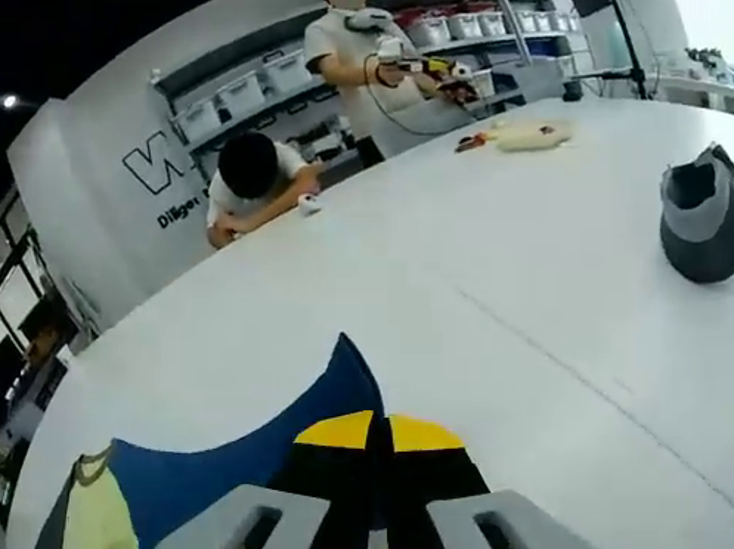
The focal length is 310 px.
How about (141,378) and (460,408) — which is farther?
(141,378)

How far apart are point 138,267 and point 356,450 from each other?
295.5cm

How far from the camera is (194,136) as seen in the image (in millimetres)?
1719

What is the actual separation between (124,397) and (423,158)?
0.926 meters

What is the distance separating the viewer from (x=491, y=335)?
0.246 m

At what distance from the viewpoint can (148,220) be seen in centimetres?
221.5

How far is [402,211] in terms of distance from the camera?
22.00 inches

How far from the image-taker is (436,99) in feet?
3.546

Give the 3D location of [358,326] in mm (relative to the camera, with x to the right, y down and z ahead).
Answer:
(-9, 56, 331)

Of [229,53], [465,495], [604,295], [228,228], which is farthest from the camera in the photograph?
[229,53]

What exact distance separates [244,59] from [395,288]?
8.791 feet

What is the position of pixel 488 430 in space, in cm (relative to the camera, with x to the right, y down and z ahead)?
(8.0, 10.3, 17.8)

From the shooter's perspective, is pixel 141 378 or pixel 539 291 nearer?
pixel 539 291

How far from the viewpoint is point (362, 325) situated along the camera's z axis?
331 millimetres

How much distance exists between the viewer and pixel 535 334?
22.3 cm

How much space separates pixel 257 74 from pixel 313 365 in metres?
2.179

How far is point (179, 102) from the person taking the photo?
1.978 m
